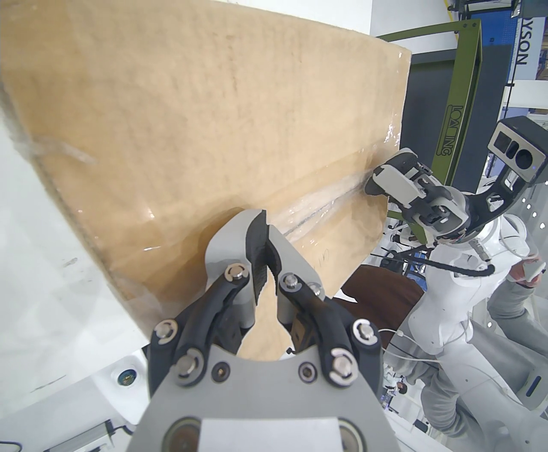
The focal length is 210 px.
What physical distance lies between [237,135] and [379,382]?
111 mm

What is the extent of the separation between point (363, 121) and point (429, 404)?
3.194 feet

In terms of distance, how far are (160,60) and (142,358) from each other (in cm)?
71.1

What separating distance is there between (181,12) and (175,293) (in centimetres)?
11.5

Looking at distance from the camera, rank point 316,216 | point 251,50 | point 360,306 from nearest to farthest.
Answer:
point 251,50 < point 316,216 < point 360,306

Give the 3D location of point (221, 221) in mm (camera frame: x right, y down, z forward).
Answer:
(-24, -4, 111)

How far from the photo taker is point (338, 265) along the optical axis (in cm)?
23.1

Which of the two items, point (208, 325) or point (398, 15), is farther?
point (398, 15)

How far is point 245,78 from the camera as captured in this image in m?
0.09

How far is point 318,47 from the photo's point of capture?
11.2 cm

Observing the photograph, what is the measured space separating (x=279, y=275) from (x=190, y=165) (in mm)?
63

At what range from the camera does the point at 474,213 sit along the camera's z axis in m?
0.23

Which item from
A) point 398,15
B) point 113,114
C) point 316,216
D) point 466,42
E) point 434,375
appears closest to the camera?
point 113,114

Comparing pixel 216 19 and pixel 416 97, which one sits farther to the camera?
pixel 416 97

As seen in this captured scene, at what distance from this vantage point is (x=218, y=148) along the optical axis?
0.311 feet

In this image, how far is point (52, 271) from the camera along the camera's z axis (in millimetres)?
179

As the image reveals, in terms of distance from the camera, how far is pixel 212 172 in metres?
0.10

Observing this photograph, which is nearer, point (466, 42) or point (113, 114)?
point (113, 114)

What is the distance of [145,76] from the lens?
0.07m

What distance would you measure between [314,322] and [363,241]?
0.711 feet

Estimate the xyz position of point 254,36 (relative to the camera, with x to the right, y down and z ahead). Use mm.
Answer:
(-5, -85, 86)

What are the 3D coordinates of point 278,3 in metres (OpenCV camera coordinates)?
(0.017, -0.300, 0.253)

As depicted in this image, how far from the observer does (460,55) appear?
0.54 m
